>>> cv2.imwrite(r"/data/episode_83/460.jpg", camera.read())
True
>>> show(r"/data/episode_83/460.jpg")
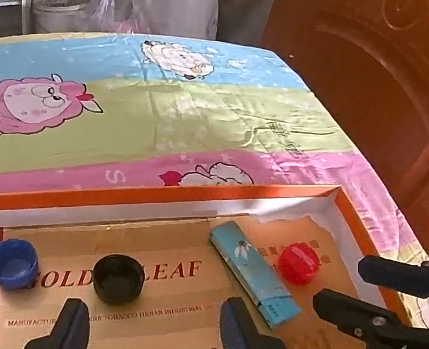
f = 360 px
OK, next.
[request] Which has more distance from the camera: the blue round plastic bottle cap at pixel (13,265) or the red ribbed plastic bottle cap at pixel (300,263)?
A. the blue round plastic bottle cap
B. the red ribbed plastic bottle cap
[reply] B
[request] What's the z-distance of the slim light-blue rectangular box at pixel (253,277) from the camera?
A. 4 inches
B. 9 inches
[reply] B
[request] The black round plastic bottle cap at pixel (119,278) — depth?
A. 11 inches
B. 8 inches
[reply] B
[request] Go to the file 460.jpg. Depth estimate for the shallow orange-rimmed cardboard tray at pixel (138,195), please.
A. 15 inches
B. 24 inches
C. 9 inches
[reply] C
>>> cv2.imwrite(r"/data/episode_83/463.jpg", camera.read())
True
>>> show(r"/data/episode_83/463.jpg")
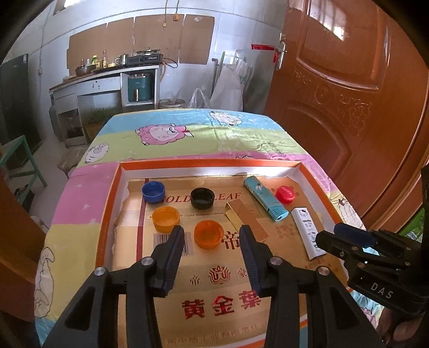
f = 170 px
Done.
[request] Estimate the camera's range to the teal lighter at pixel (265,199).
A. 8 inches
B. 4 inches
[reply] A
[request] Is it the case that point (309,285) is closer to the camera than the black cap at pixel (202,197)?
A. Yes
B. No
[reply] A
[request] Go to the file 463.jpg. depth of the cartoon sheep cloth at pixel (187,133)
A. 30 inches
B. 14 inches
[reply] B
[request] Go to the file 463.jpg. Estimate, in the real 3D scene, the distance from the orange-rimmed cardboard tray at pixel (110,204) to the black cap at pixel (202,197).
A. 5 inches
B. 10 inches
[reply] A
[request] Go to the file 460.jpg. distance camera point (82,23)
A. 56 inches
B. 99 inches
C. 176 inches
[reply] A
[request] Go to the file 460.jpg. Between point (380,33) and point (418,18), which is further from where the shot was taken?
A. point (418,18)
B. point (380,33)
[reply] B
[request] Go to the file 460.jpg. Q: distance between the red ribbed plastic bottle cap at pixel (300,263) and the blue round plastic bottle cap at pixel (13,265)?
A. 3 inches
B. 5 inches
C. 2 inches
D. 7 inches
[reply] D
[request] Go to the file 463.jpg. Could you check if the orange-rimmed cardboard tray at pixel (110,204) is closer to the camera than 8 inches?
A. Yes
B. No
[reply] A
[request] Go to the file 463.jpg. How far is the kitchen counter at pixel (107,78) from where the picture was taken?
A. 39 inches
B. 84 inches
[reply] A
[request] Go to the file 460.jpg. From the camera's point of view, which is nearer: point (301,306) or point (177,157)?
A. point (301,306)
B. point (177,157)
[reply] A
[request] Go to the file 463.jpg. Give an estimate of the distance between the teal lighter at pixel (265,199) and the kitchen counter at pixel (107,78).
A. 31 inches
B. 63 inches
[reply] B
